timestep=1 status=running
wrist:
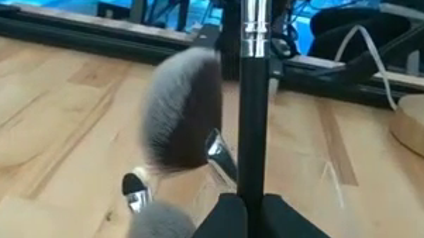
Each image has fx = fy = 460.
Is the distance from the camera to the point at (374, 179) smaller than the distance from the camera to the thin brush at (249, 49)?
No.
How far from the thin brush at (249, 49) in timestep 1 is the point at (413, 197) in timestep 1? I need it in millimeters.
About 359 millimetres.
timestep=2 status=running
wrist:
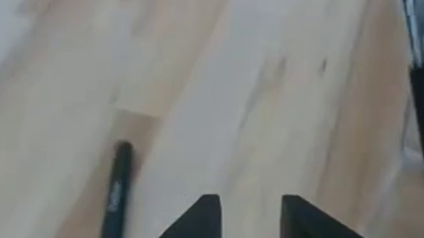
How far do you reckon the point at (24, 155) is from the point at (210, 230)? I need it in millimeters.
About 230 millimetres.
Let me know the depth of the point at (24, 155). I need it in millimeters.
About 283 millimetres.
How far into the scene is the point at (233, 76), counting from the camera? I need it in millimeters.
About 307 millimetres.
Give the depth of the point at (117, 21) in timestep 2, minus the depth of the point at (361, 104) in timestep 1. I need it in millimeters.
-258 millimetres.
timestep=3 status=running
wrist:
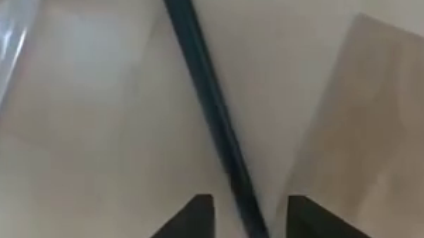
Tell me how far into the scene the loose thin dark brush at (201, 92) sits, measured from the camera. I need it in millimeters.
About 112 millimetres.
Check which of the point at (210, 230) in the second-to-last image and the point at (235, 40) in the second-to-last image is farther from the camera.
The point at (235, 40) in the second-to-last image.
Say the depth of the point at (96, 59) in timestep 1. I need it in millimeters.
About 602 millimetres.
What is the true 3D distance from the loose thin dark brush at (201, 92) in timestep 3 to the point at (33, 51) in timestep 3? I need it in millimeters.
About 42 millimetres.
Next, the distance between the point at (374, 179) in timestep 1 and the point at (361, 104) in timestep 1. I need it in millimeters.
About 202 millimetres.
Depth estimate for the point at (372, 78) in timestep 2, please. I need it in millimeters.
About 298 millimetres.
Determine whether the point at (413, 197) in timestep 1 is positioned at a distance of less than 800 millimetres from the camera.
Yes.
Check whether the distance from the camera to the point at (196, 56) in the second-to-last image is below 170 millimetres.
No.
